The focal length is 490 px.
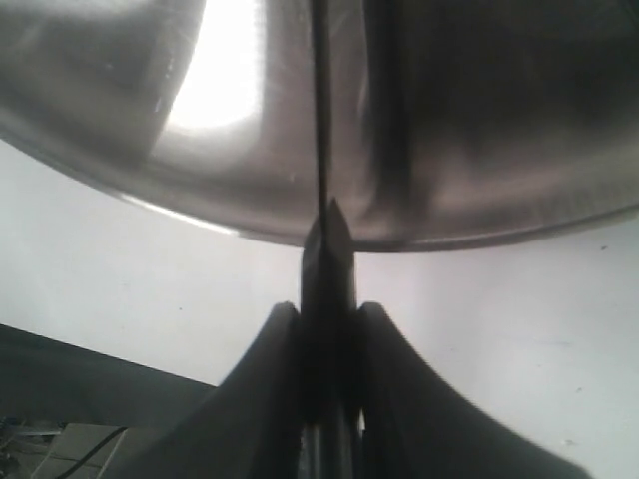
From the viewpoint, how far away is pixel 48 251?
0.625 ft

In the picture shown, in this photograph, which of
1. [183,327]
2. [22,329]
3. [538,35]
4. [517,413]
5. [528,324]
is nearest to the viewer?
[538,35]

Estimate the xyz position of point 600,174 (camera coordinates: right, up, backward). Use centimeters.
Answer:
(6.1, 1.0, -10.7)

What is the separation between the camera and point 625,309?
13.2cm

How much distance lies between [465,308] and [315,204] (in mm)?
57

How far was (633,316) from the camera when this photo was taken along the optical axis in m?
0.13

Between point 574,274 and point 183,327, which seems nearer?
point 574,274

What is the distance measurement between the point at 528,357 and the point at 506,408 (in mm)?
31

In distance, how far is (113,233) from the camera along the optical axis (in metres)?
0.17

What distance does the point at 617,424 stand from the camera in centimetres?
16.4

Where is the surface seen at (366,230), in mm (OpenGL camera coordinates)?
(13, -3, -128)

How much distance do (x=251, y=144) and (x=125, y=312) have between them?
0.12 meters

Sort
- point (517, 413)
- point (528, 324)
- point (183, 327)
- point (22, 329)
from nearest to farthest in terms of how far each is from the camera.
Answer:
point (528, 324), point (517, 413), point (183, 327), point (22, 329)

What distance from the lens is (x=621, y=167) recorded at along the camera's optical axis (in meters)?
0.10

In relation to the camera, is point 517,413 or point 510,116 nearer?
point 510,116

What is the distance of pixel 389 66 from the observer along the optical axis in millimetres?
103

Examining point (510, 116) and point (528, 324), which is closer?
point (510, 116)

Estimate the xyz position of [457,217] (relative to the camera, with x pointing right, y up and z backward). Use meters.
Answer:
(0.034, 0.000, -0.120)

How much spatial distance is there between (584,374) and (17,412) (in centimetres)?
33.1

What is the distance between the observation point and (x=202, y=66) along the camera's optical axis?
0.11m

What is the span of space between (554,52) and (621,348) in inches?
3.69

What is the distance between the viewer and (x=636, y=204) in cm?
10.9

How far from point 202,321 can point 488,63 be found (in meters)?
0.14
